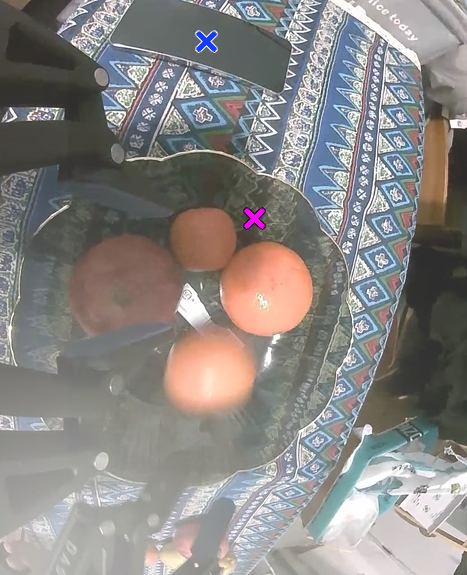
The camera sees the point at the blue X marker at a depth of 15.4 cm.
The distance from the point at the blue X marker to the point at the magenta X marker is 16.4 cm.
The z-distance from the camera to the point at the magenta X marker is 19.0 cm.
